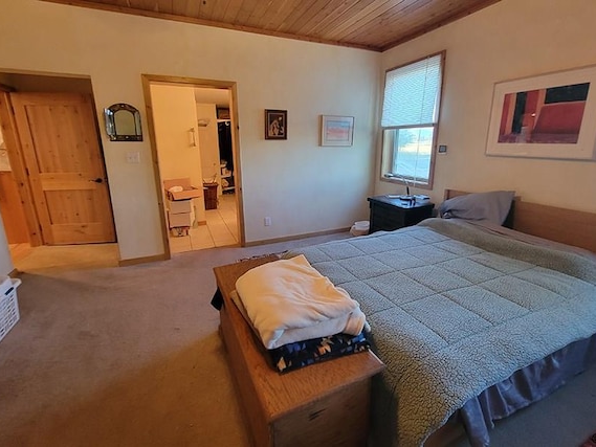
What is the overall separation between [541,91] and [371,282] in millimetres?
2162

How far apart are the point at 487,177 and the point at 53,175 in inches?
201

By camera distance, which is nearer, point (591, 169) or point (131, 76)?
point (591, 169)

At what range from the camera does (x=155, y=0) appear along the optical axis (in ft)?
9.00

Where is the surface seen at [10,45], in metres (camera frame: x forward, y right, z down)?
(2.64, -2.49, -1.55)

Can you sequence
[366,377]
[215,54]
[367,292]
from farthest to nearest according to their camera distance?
[215,54], [367,292], [366,377]

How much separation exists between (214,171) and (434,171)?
5323 millimetres

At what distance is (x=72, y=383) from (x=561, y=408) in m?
2.72

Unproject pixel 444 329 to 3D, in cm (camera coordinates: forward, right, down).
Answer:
(121, 61, 44)

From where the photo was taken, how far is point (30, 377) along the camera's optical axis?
71.4 inches

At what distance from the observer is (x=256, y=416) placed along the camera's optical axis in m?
1.23

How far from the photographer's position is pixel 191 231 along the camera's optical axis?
467cm

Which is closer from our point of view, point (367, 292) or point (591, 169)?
point (367, 292)

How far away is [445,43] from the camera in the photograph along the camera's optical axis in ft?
10.0

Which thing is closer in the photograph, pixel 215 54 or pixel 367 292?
pixel 367 292

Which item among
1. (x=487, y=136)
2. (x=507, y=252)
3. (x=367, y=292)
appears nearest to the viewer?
(x=367, y=292)

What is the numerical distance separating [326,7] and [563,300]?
3.03 meters

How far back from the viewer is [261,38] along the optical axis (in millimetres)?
3406

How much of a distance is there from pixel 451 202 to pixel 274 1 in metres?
2.51

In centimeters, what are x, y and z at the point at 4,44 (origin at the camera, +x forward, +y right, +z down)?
(263, -253, -155)

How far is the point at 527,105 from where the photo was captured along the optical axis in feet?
7.82

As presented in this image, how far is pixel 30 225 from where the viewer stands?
3946 mm

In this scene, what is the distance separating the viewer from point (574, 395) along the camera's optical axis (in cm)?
158
